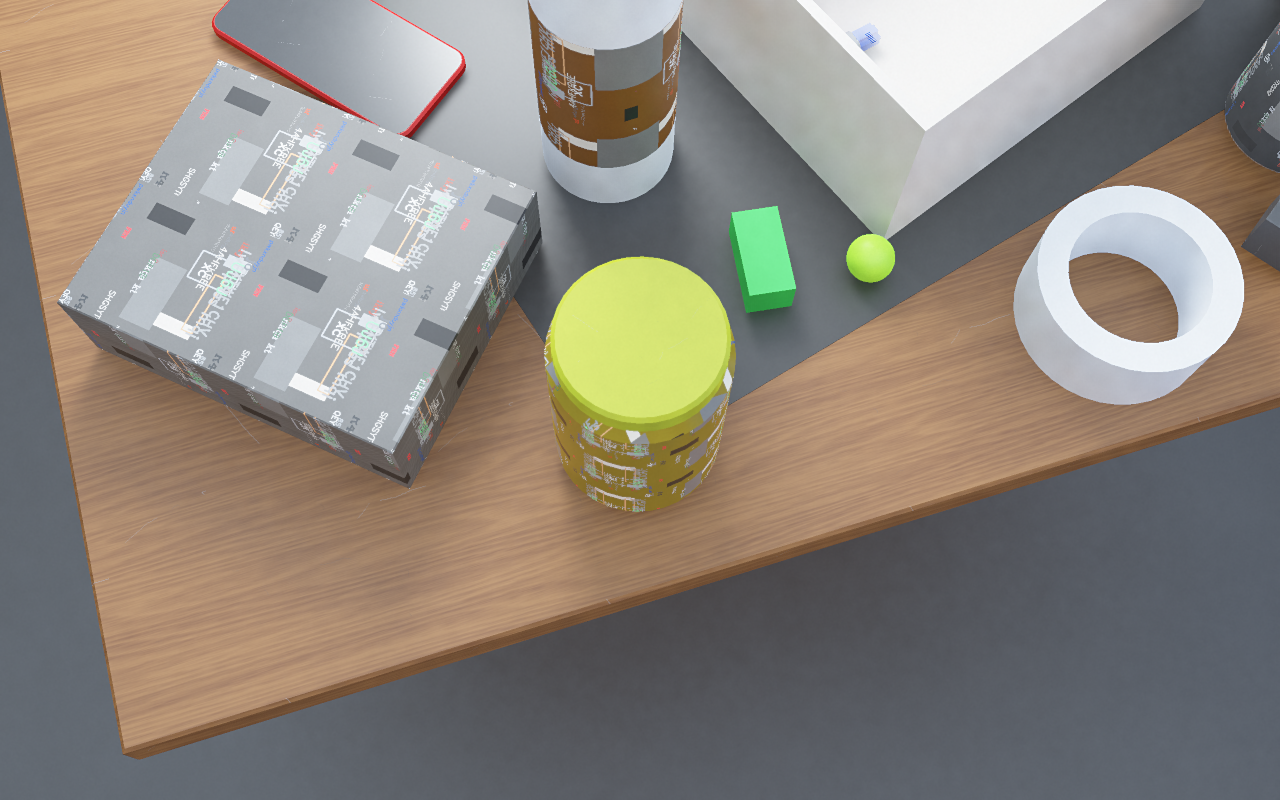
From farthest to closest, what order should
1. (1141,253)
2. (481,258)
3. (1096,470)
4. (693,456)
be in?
(1096,470), (1141,253), (481,258), (693,456)

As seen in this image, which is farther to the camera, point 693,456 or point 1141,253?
point 1141,253

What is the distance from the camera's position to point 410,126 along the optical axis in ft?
2.635

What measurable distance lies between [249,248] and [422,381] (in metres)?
0.118

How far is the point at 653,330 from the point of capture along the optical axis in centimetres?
62.1

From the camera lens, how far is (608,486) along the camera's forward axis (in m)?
0.693

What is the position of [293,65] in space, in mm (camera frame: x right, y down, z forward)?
(-203, -196, 816)

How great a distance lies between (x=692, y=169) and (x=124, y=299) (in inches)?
12.54

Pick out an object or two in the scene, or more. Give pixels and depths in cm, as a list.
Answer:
- phone (347, 55): 81.9 cm
- jar (639, 382): 61.3 cm

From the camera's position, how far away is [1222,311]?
726 mm

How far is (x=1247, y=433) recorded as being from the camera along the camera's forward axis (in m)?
1.443

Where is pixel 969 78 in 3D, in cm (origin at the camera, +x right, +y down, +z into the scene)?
(19.5, -19.0, 82.5)

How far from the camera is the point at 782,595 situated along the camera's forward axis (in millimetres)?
1377

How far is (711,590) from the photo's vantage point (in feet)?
4.521

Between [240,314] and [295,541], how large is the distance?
4.76 inches

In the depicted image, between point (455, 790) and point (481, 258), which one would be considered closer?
point (481, 258)

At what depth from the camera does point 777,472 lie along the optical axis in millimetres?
742

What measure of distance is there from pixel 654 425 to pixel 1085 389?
0.272 metres
